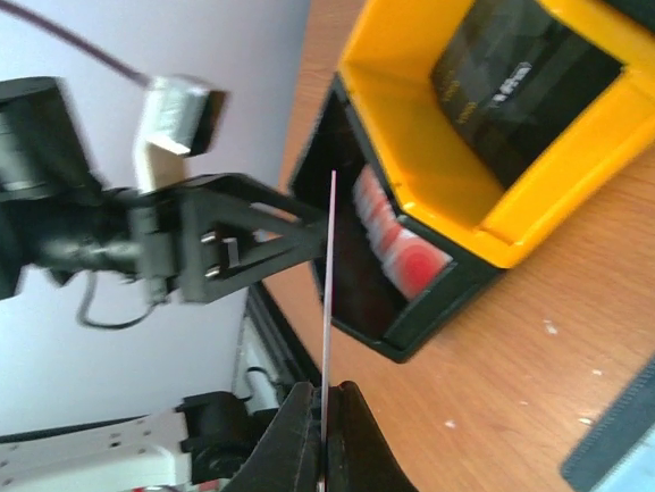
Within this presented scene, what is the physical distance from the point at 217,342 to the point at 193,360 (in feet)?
0.171

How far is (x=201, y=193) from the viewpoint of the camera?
0.805ft

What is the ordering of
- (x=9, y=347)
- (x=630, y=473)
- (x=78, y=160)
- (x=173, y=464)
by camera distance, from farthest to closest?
(x=9, y=347)
(x=173, y=464)
(x=78, y=160)
(x=630, y=473)

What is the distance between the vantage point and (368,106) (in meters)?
0.285

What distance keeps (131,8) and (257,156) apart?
0.252 metres

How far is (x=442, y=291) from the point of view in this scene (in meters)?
0.274

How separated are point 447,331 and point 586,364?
105 mm

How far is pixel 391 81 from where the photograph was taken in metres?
0.315

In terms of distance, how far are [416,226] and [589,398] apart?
0.127 metres

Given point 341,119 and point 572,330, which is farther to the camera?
point 341,119

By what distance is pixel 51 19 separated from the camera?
0.522 meters

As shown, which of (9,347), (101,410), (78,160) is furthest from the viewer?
(101,410)

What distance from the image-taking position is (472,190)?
25.9 centimetres

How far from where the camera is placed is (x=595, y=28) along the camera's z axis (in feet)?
0.546

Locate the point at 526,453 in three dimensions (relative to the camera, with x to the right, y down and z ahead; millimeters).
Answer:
(119, 124, 264)

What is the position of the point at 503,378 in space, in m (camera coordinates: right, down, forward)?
(0.111, 0.084, 0.281)

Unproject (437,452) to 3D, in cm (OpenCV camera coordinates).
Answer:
(8.3, 15.6, 33.4)

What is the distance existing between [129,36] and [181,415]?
0.465m

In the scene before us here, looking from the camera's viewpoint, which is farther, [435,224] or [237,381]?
[237,381]

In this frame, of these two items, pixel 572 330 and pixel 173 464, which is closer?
pixel 572 330

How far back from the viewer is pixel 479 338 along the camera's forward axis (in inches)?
11.79

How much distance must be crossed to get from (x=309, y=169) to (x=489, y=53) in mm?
166

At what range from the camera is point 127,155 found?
2.023ft
